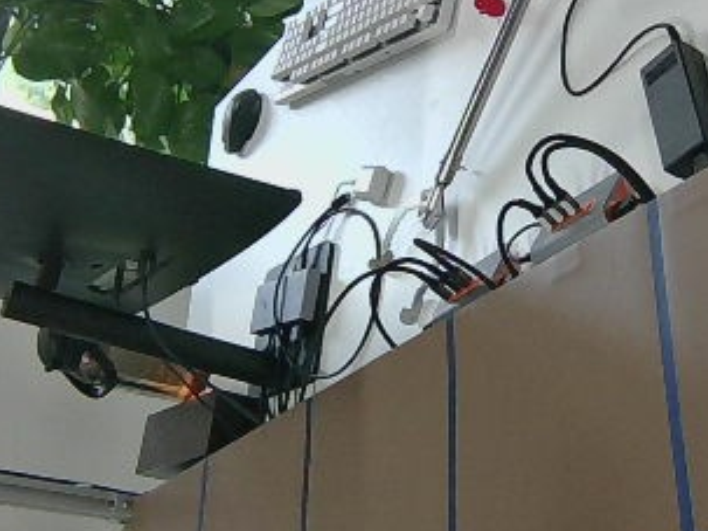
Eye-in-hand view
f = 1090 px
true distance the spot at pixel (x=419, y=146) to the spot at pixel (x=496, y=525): 21 in.
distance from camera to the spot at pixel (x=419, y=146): 48 in.
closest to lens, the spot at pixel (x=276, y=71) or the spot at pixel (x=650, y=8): The spot at pixel (x=650, y=8).
